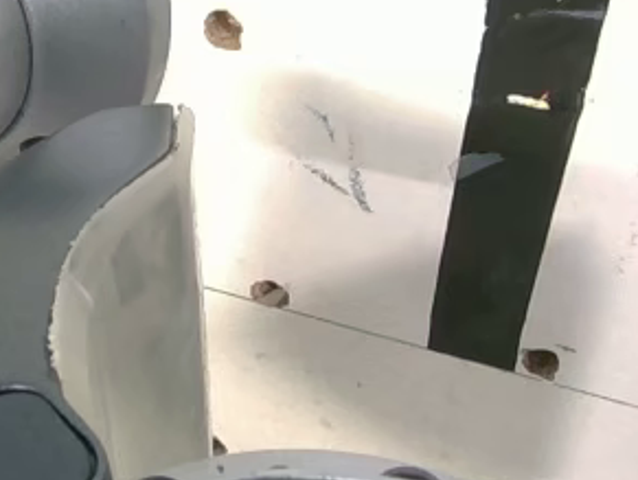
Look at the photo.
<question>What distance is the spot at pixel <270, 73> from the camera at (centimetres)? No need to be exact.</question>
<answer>Approximately 18cm.</answer>
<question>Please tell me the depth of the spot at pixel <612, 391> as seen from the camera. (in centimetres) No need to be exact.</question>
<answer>21cm from the camera.</answer>
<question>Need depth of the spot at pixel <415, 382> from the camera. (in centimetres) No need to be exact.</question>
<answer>Somewhere near 22cm.</answer>
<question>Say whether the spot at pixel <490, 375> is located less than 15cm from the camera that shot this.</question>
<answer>no</answer>
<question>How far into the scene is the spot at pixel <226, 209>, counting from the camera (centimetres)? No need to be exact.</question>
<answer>Estimated at 21cm.</answer>
